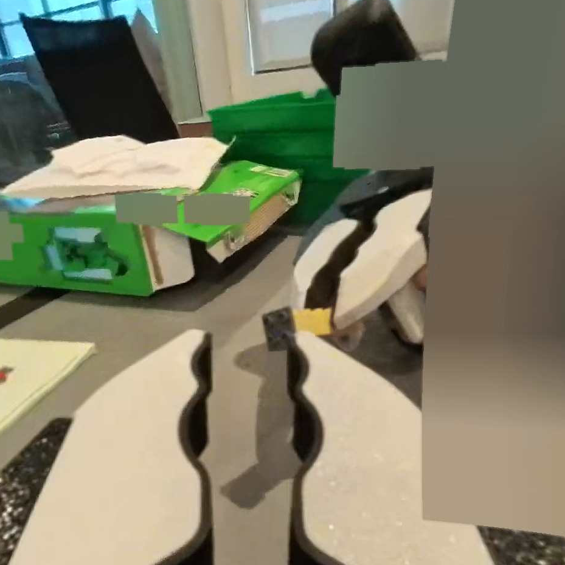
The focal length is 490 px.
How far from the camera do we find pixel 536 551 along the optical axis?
0.067 metres

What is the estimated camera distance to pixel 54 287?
48.9 cm

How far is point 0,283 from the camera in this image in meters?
0.515

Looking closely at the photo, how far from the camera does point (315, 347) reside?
0.386ft

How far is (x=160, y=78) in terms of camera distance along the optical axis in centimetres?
439.4

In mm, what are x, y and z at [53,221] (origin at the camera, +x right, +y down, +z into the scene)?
(-208, -49, 446)

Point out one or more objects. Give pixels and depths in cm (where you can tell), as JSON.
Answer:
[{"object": "yellow plate", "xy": [315, 321]}, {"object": "torn green box", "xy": [70, 248], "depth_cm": 45.0}, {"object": "green crate", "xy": [272, 128], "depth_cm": 57.9}]

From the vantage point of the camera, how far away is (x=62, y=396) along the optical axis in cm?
30.3

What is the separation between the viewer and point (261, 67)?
4.497 m

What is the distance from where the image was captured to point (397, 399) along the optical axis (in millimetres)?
100
